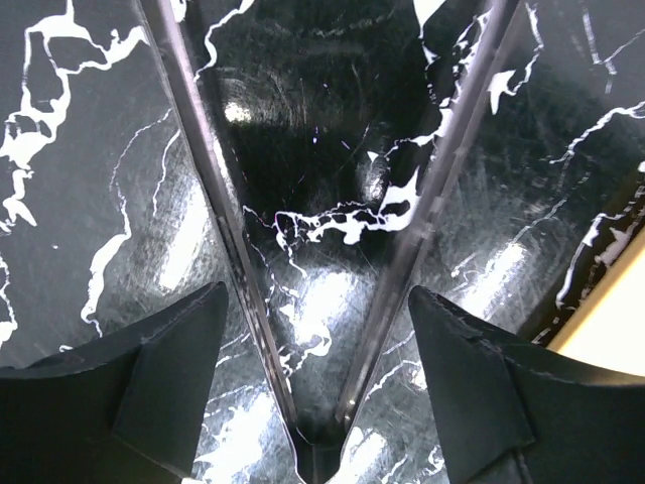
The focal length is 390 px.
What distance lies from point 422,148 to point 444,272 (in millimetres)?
53

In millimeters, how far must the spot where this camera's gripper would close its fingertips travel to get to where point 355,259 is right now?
25

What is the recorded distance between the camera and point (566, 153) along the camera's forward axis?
147mm

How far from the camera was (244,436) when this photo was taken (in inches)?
7.93

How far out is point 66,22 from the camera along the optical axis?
0.131 meters

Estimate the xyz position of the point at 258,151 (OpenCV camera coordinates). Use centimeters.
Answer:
(-2.4, -3.5, 14.7)

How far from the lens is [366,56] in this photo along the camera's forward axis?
0.442 ft

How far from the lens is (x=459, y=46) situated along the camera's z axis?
0.438 ft

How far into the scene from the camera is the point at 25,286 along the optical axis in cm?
16.9

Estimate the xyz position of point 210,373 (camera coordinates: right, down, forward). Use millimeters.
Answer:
(-39, 43, 132)

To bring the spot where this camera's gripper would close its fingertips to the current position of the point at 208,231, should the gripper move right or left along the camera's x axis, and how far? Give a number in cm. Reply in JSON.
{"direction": "left", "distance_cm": 4.5}

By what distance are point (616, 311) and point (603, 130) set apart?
7.9cm

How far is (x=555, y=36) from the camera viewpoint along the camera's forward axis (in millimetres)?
132

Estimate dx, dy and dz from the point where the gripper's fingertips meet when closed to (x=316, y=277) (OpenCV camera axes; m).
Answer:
(-0.001, -0.006, 0.018)

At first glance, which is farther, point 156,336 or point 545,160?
point 545,160

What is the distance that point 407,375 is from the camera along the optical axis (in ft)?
0.612

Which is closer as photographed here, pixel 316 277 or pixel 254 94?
pixel 254 94

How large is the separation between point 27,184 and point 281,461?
0.580ft

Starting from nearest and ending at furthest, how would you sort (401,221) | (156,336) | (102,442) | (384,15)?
(102,442), (156,336), (384,15), (401,221)

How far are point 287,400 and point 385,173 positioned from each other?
0.391 feet

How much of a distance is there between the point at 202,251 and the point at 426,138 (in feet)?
0.326

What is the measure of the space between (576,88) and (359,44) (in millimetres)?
79

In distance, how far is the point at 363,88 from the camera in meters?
0.139

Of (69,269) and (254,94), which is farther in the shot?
(69,269)

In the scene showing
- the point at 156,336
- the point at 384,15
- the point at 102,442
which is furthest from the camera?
the point at 384,15

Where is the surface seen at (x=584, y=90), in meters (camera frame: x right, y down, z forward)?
(0.093, -0.056, 0.139)

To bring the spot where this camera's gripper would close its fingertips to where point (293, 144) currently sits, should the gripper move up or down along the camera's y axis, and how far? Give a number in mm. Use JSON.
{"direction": "up", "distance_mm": 57}
